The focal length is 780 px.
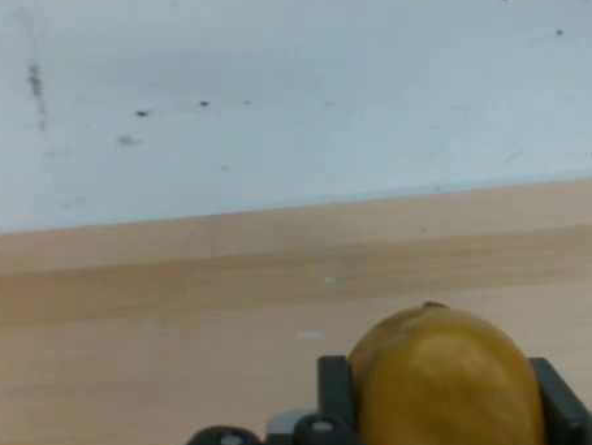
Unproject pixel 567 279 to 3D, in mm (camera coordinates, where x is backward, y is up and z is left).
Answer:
(-318, -23, -110)

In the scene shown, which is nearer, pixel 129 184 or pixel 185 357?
pixel 185 357

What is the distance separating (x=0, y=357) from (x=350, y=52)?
205mm

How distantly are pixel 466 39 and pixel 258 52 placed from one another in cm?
9.7

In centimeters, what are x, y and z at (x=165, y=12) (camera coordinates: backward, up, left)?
(-39.0, 10.2, 6.3)

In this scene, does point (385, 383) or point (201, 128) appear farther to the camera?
point (201, 128)

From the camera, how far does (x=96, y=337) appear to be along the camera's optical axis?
0.33 meters

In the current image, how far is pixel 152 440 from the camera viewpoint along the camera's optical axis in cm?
31.0

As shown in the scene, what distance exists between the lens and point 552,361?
0.30m

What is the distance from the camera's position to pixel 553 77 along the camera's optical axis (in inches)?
13.96

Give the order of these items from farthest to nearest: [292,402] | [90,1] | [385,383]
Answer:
[90,1] > [292,402] > [385,383]

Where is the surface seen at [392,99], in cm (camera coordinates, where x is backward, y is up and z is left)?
(-36.0, 5.6, -4.4)

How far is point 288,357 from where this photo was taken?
1.039 feet

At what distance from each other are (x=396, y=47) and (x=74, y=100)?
15.3cm

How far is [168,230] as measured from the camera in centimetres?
34.2

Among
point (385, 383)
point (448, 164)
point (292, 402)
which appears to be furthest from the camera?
point (448, 164)

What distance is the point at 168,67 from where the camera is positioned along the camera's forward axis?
378 mm

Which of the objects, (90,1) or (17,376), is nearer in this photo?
(17,376)

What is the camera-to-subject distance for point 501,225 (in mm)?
328

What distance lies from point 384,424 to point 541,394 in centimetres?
3.5

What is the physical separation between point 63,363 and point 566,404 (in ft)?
0.76

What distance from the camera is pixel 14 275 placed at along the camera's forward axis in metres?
0.34
